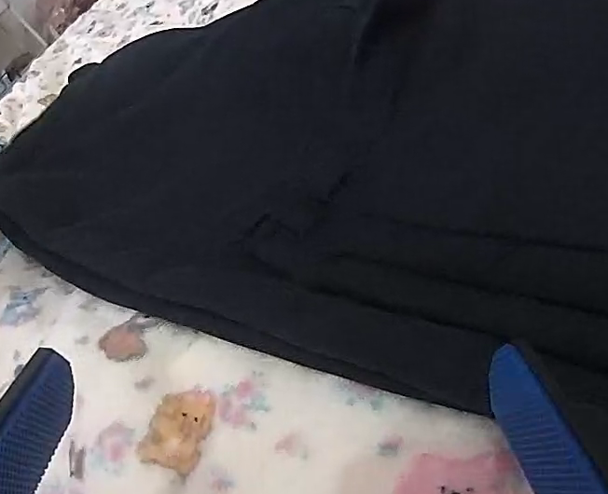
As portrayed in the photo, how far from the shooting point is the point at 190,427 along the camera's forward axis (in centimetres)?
17.7

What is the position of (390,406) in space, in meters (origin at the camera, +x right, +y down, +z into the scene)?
(0.022, 0.041, 0.144)

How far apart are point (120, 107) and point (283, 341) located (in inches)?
10.22

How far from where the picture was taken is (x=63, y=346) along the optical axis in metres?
0.251

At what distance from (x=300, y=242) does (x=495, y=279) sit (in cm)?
7.7

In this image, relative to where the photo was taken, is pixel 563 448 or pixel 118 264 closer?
pixel 563 448

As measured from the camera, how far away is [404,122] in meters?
0.205

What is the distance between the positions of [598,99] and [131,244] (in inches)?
8.20

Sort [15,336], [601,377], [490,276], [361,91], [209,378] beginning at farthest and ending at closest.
[15,336]
[361,91]
[209,378]
[490,276]
[601,377]

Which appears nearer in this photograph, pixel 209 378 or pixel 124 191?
pixel 209 378

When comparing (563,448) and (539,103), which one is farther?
(539,103)

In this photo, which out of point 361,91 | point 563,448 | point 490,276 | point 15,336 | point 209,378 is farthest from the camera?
point 15,336

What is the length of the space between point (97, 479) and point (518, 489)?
0.142 meters

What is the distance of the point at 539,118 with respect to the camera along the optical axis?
164 millimetres

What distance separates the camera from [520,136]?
0.166 m

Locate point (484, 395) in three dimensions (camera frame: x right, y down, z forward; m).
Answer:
(0.042, 0.035, 0.126)

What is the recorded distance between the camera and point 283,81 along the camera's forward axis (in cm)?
26.7

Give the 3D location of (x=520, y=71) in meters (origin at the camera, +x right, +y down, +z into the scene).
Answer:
(0.074, -0.058, 0.178)

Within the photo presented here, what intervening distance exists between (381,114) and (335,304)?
0.082 meters

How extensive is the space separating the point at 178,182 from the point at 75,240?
2.74 inches

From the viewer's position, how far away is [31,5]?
2.126 meters

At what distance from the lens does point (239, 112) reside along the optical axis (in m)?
0.279

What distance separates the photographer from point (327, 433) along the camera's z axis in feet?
0.486
